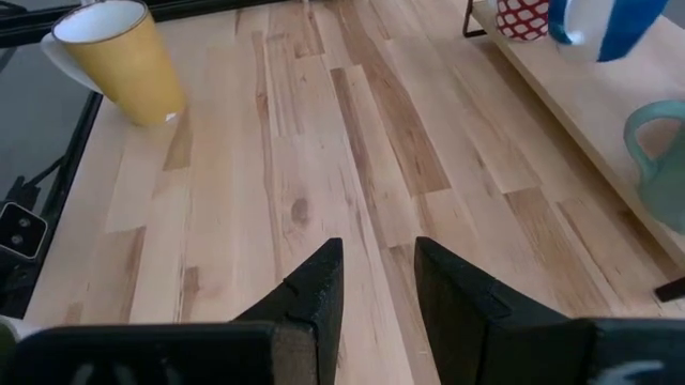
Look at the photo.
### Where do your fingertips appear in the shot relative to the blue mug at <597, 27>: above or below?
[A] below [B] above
[A]

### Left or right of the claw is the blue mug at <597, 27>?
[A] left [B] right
[B]

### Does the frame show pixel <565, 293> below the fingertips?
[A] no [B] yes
[B]

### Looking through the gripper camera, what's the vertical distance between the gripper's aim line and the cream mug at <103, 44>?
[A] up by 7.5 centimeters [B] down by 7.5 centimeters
[A]

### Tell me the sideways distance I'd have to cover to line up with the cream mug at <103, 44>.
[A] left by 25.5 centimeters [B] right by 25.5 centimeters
[A]

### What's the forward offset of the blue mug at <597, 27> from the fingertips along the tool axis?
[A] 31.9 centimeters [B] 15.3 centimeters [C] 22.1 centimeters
[C]

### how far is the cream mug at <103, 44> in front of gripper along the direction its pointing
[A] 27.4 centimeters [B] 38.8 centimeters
[A]

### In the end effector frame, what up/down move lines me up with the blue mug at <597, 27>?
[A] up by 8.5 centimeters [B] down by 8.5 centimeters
[A]

